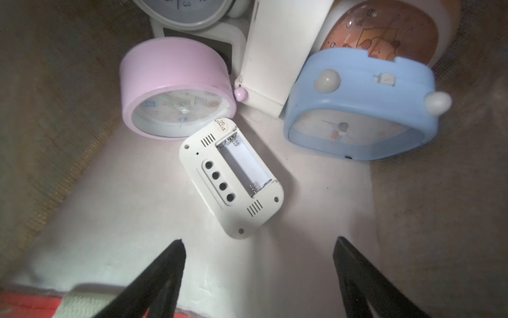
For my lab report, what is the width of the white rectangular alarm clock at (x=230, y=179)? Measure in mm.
55 mm

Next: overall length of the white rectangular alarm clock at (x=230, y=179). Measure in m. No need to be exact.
0.09 m

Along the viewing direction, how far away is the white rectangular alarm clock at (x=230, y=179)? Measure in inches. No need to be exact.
6 in

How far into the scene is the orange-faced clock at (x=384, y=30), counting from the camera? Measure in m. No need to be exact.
0.12 m

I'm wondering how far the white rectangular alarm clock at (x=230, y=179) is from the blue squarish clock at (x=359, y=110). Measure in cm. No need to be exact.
10 cm

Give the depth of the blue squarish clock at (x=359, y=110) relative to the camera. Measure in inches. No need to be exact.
4 in

